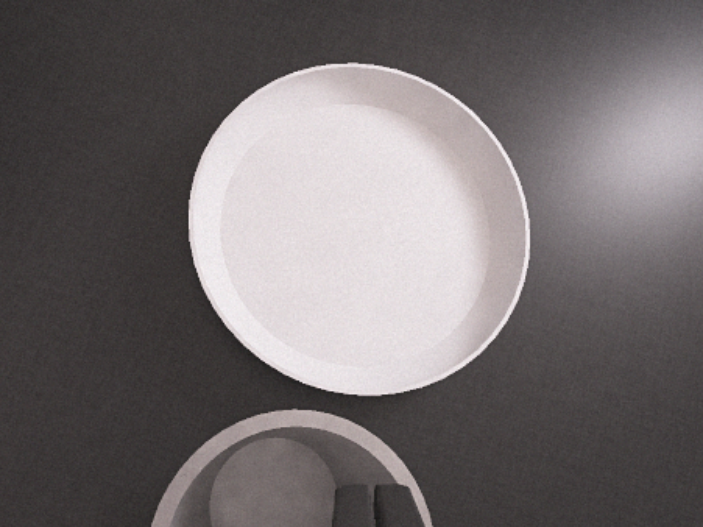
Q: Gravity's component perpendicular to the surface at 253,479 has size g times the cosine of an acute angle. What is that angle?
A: Around 0°.
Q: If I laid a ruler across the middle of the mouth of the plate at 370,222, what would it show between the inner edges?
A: Around 0.164 m.
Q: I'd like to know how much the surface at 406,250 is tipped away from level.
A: Around 0°.
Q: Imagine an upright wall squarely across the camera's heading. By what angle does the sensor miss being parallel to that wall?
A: Around 72°.
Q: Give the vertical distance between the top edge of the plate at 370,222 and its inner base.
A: Around 0.016 m.
